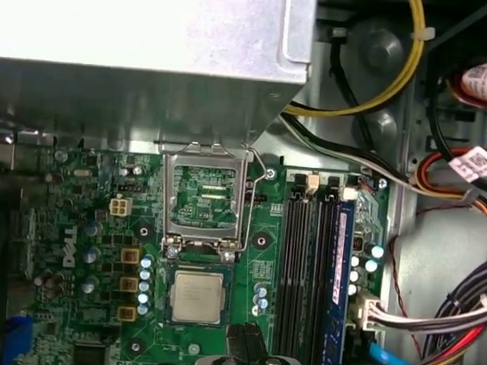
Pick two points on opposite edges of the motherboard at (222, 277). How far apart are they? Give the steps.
Physical size ≈ 23.2 cm
Endpoints: (25, 276), (380, 278)
Size in the image = √((380 - 25)² + (278 - 276)²) = 355 px
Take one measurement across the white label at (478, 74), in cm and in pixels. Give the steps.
Physical size ≈ 1.5 cm
Endpoints: (473, 95), (482, 64)
Size in the image = √((482 - 473)² + (95 - 64)²) = 32 px
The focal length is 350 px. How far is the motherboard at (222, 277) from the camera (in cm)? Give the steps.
Distance = focal length · physical size / size in the image = 350 · 23.2 / 355 = 22.9 cm
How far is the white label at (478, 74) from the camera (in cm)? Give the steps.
Distance = focal length · physical size / size in the image = 350 · 1.5 / 32 = 16.4 cm
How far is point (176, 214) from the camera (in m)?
0.227
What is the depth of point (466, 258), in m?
0.247
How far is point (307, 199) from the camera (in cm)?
22.2
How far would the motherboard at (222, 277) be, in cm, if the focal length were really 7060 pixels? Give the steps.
Distance = focal length · physical size / size in the image = 7060 · 23.2 / 355 = 461.4 cm
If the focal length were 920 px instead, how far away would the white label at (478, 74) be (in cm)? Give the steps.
Distance = focal length · physical size / size in the image = 920 · 1.5 / 32 = 43.1 cm
